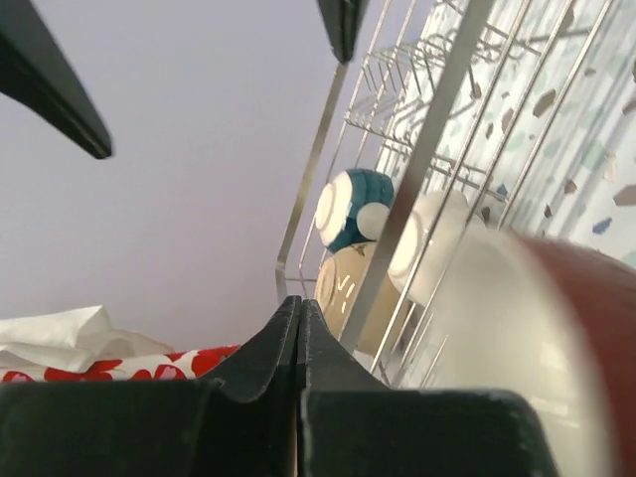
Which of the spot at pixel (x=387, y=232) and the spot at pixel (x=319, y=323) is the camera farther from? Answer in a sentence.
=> Checking the spot at pixel (x=387, y=232) against the spot at pixel (x=319, y=323), the farther from the camera turns out to be the spot at pixel (x=387, y=232).
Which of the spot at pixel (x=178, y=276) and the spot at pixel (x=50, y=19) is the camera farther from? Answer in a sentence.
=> Checking the spot at pixel (x=178, y=276) against the spot at pixel (x=50, y=19), the farther from the camera turns out to be the spot at pixel (x=178, y=276).
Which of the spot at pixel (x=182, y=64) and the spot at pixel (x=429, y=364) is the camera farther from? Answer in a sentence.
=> Checking the spot at pixel (x=182, y=64) against the spot at pixel (x=429, y=364), the farther from the camera turns out to be the spot at pixel (x=182, y=64).
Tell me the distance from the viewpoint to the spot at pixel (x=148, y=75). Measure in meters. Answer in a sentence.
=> In this image, the depth of the spot at pixel (x=148, y=75) is roughly 0.515 metres.
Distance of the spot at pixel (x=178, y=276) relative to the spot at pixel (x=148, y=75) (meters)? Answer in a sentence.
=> The 3D distance between the spot at pixel (x=148, y=75) and the spot at pixel (x=178, y=276) comes to 0.299 metres.
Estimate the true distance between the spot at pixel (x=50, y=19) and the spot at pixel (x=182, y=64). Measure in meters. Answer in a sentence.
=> The spot at pixel (x=50, y=19) and the spot at pixel (x=182, y=64) are 0.156 metres apart.
